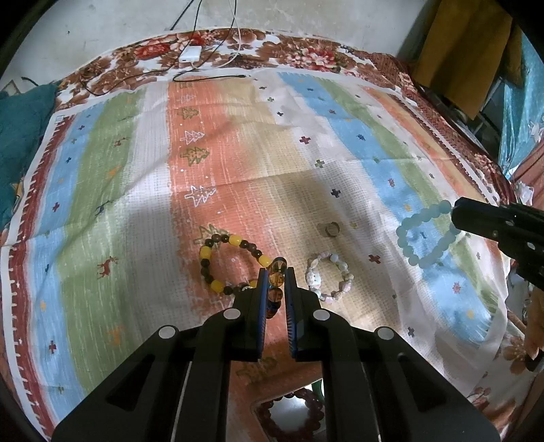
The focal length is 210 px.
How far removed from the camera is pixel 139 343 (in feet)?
0.511

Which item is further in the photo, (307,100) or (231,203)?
(307,100)

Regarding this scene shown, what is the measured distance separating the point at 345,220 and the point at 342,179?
2.93 inches

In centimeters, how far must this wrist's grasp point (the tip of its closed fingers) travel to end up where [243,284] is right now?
9.5

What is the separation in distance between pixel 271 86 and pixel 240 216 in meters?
0.397

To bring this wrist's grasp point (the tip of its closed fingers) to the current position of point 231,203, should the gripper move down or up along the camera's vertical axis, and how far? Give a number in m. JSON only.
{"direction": "up", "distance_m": 0.062}

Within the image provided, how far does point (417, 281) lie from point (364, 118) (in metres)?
0.419

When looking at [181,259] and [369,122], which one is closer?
[181,259]

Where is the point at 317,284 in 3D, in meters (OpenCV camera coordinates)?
(0.047, 0.068, 0.229)

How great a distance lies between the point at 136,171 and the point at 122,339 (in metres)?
0.229

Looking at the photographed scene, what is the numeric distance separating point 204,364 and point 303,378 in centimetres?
12.0

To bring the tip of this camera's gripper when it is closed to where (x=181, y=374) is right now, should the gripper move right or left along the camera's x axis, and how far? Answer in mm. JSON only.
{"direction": "left", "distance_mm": 34}

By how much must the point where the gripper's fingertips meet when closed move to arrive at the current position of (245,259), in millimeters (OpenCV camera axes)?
(-34, 4, 99)

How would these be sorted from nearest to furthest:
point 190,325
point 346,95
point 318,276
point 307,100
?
1. point 190,325
2. point 318,276
3. point 307,100
4. point 346,95

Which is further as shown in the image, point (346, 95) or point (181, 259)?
point (346, 95)

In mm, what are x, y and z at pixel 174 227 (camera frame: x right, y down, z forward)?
(-122, 3, 231)

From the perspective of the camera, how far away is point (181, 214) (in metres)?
0.241

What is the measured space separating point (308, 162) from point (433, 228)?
272mm

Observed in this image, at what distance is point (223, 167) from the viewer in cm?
28.8

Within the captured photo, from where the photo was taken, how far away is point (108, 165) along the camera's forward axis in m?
0.253

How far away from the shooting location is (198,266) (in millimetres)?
215

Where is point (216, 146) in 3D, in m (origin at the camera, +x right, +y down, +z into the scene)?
(-0.092, -0.122, 0.298)

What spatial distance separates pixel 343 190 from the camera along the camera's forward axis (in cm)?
30.8

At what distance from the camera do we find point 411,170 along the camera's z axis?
1.282ft

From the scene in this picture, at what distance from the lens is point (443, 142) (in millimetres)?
578

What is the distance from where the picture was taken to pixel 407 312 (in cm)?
21.8

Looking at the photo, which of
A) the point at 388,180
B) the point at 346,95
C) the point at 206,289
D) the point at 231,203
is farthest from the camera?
the point at 346,95
